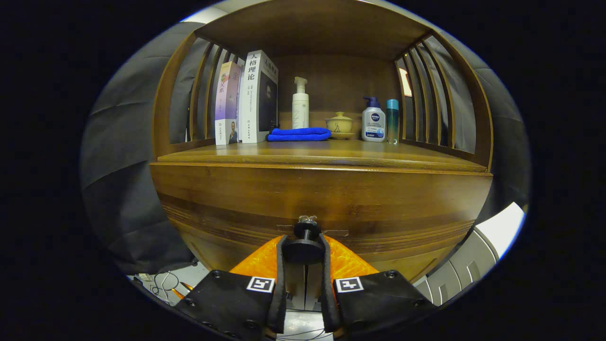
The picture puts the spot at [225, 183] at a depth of 14 centimeters.
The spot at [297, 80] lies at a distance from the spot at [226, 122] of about 22 centimeters.
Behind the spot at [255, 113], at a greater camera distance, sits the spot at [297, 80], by 5 centimeters.
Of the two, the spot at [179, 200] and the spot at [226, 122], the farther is the spot at [226, 122].
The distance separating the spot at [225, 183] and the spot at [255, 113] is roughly 21 centimeters.
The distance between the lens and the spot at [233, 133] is 31 centimeters.
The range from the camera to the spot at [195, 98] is 23 centimeters.
